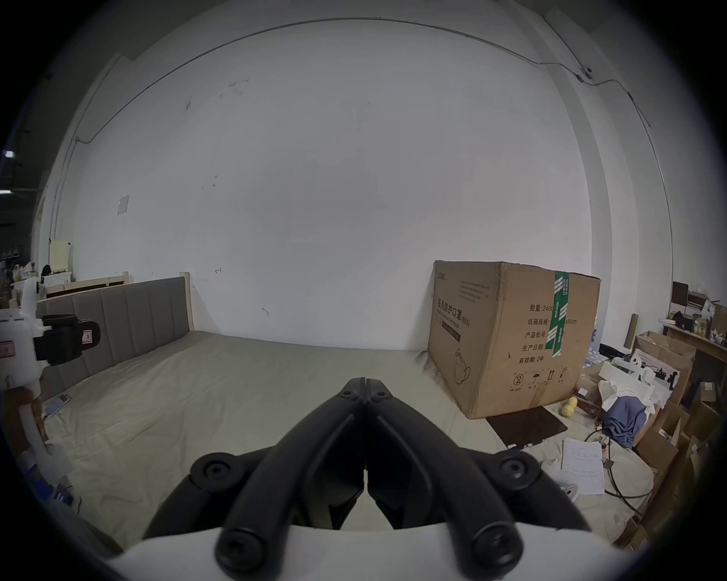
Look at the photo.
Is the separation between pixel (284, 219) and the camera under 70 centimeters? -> No
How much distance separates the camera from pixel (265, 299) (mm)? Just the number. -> 1136
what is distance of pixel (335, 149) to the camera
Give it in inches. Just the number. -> 40.2
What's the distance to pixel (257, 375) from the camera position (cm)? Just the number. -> 75.4
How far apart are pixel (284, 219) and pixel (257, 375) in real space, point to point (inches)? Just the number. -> 31.4
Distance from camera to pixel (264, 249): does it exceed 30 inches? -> Yes
